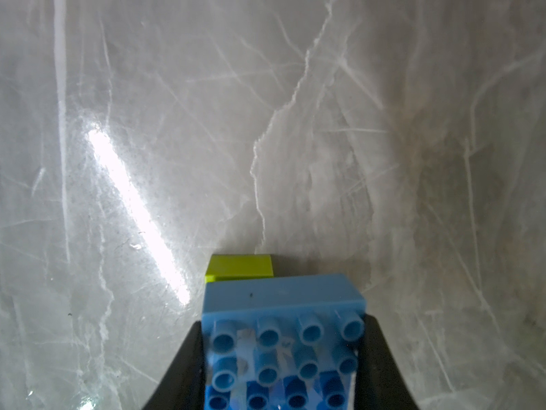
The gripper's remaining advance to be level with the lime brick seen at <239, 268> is 0.9 inches.
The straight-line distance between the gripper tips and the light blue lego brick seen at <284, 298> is 0.8 inches.
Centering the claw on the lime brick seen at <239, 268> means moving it 0.3 inches left and 0.5 inches up.
